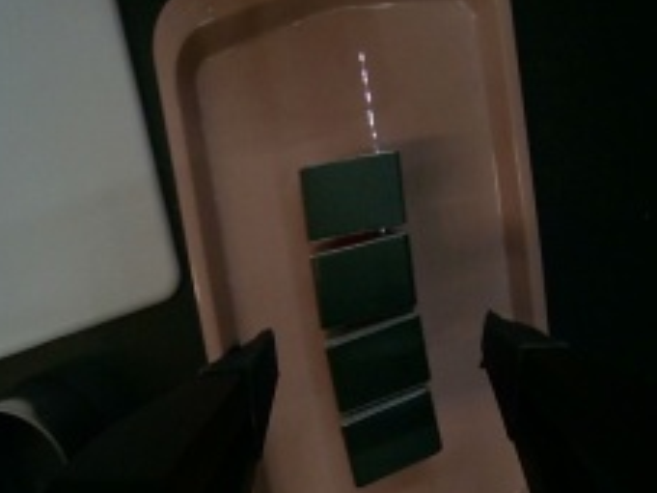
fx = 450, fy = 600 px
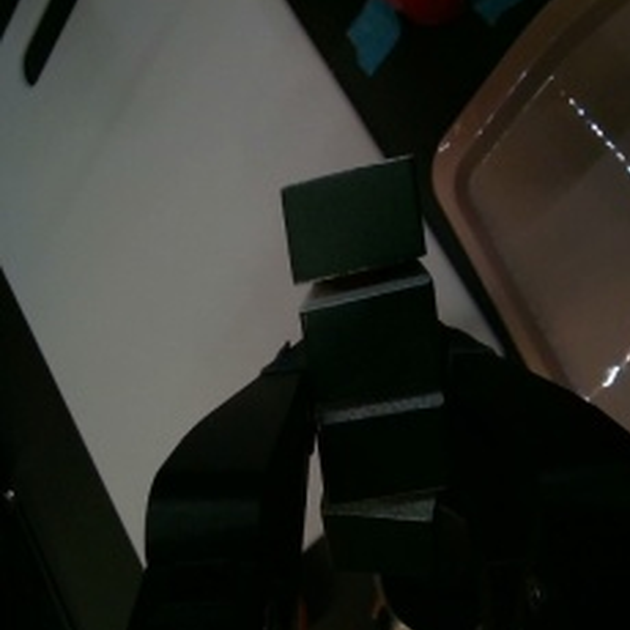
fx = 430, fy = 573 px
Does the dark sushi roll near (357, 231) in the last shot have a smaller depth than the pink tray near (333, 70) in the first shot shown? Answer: Yes.
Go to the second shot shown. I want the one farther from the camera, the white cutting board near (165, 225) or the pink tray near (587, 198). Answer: white cutting board
